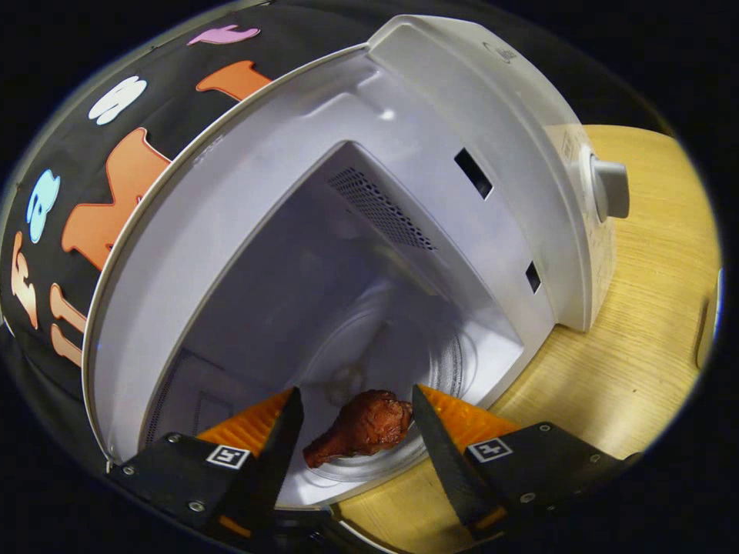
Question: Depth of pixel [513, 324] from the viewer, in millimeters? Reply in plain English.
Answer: In camera coordinates, pixel [513, 324] has a depth of 125 millimeters.

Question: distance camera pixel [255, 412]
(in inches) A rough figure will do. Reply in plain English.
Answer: Relative to the camera, pixel [255, 412] sits at a depth of 4 inches.

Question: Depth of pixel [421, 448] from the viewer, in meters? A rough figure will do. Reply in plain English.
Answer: Along the camera's viewing axis, pixel [421, 448] is 0.14 meters out.

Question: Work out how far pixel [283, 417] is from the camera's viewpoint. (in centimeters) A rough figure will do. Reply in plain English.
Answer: Seen from the camera, pixel [283, 417] lies at a depth of 10 centimeters.

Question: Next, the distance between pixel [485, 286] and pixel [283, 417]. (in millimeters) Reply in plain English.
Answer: A straight line from pixel [485, 286] to pixel [283, 417] would be 119 millimeters long.

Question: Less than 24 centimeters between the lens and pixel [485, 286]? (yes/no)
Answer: yes

